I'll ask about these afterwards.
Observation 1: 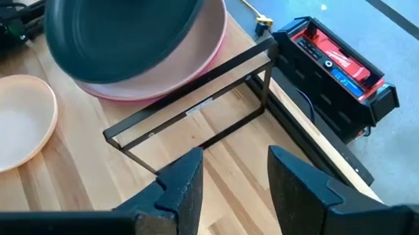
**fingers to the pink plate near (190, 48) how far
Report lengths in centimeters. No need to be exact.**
Roughly 21 centimetres.

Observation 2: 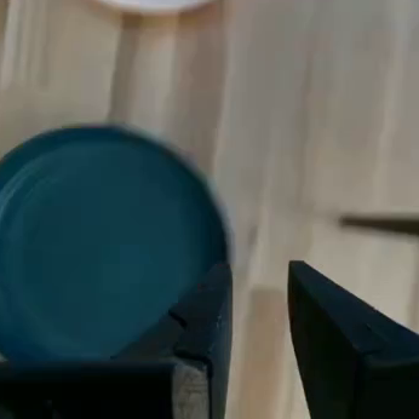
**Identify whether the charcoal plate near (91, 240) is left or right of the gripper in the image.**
Pretty sure it's left.

